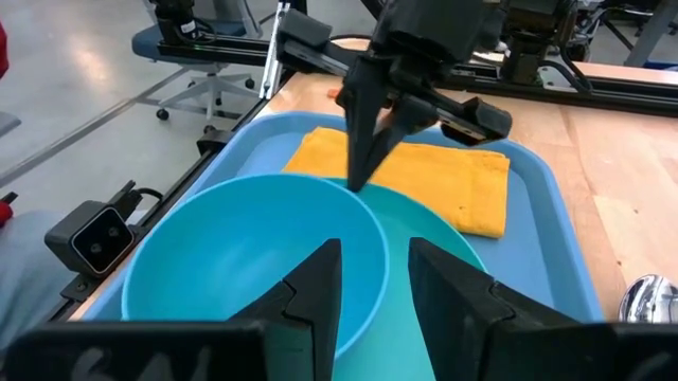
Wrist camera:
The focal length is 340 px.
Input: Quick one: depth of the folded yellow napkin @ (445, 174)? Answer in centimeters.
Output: 37.1
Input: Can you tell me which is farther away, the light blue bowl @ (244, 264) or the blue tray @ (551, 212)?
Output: blue tray
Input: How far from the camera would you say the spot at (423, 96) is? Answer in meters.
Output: 0.249
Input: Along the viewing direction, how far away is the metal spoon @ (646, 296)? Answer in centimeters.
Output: 24.7
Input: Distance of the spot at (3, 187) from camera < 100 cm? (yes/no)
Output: No
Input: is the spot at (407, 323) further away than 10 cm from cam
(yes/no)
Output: Yes
